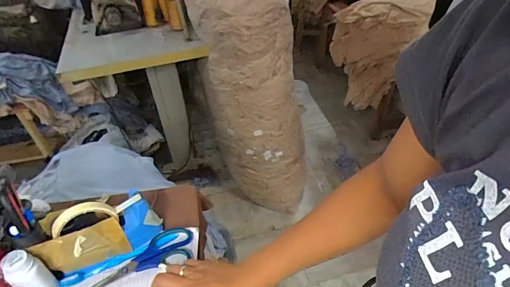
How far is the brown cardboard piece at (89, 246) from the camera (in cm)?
51.4
